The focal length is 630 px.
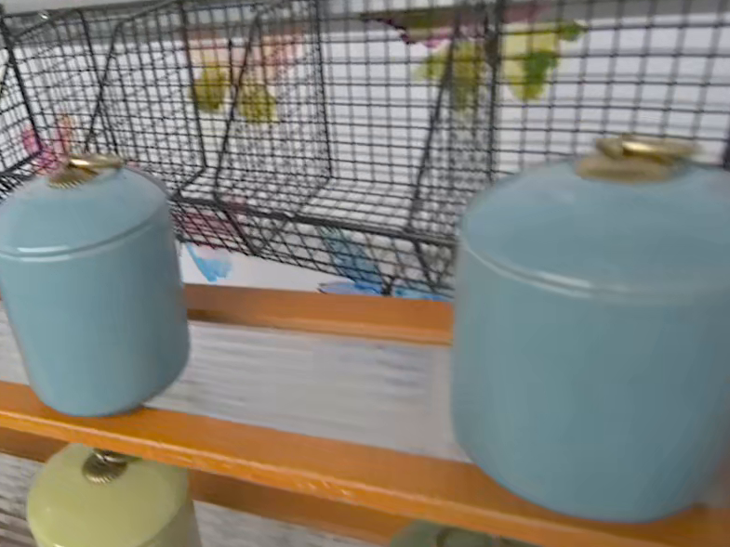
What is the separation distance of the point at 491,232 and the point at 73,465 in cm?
20.7

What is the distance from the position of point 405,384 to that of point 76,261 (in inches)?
5.43

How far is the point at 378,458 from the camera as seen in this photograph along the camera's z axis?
0.226 metres

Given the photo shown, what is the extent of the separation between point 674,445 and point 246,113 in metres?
0.398

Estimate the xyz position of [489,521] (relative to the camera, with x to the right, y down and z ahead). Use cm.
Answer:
(3.6, 7.3, 21.4)

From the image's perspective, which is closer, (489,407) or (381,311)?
(489,407)

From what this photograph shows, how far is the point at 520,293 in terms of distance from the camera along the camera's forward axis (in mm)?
185

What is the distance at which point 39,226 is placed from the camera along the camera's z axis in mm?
202

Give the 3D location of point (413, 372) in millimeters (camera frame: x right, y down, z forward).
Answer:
(16, 38, 271)

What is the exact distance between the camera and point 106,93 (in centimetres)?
54.3

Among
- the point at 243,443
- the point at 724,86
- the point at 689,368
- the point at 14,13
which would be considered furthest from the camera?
the point at 14,13

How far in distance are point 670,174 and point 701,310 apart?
0.035 m

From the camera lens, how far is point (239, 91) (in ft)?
1.644

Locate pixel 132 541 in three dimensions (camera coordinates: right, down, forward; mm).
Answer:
(-96, 107, 245)

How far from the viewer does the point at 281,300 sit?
0.303 meters

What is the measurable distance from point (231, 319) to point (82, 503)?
0.349ft

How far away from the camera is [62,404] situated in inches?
8.90

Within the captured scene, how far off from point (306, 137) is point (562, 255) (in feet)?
1.140

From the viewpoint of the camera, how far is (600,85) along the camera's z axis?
427 millimetres

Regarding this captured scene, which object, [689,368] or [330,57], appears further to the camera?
[330,57]

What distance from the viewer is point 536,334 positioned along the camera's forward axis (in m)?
0.186

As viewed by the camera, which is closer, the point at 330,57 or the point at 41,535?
the point at 41,535

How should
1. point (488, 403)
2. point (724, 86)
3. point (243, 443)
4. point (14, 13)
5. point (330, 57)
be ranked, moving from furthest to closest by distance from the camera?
point (14, 13) → point (330, 57) → point (724, 86) → point (243, 443) → point (488, 403)
